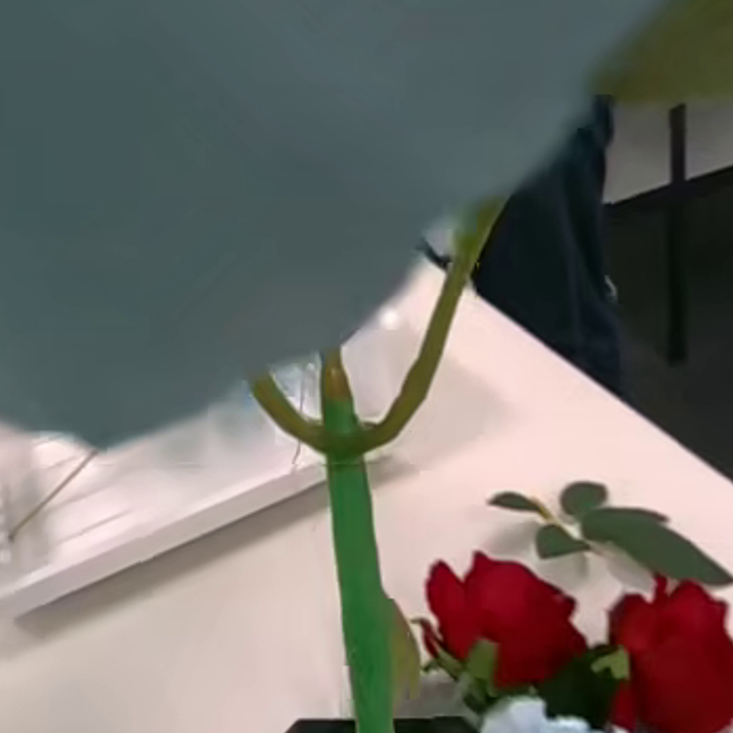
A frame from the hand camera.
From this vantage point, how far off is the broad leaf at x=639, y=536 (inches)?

~21.4 in.

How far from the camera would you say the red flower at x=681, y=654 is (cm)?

~39.6 cm.

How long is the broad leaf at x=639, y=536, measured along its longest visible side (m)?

~0.098 m.

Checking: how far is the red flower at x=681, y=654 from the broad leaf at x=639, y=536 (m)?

~0.151 m.

